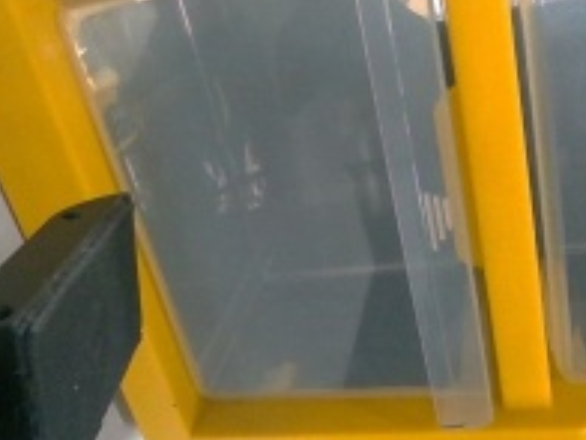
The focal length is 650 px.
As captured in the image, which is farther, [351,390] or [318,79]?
[351,390]

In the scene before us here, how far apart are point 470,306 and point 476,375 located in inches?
0.73

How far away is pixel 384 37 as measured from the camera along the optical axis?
12.5 centimetres

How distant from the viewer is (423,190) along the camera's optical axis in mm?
136

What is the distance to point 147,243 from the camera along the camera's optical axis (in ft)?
0.543

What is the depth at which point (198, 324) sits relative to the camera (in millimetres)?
174

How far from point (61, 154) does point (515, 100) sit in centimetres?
9.8

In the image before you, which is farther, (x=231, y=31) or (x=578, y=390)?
(x=578, y=390)

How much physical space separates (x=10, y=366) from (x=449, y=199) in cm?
9.4

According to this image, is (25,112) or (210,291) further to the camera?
(210,291)

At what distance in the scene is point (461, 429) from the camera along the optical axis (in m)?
0.159

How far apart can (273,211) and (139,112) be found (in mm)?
38

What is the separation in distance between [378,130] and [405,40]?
0.065 ft

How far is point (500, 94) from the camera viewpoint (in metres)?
0.125

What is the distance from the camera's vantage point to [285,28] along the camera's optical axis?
132mm

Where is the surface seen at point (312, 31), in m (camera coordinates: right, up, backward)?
(0.004, 0.038, -0.130)

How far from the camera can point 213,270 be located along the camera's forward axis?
0.165m

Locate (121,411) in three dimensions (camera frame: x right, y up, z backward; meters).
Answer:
(-0.050, -0.056, -0.194)

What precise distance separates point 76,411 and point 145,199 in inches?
3.29

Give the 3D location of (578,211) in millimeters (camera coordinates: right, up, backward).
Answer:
(62, 2, -140)

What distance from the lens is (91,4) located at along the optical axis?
0.140 metres
